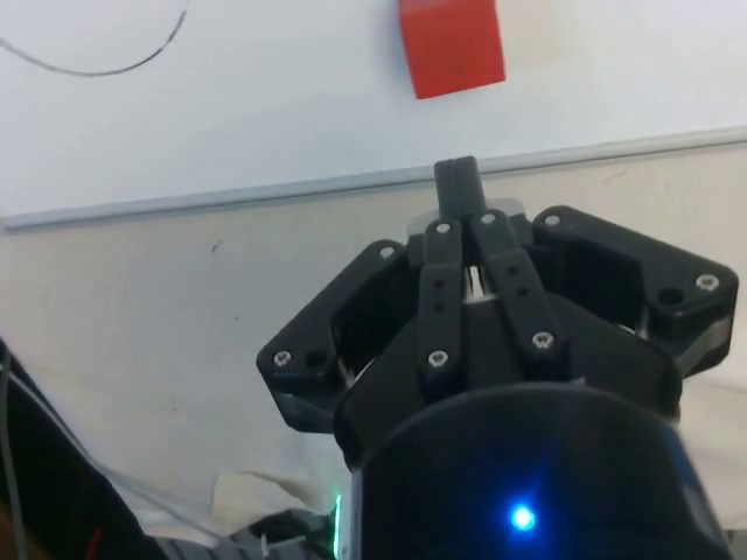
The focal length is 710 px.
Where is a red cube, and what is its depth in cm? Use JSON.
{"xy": [453, 44], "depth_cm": 37.2}
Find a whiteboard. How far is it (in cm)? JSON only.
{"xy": [257, 104], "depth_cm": 45.7}
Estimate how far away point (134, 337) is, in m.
0.63
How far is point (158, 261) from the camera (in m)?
0.57
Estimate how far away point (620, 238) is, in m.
0.17
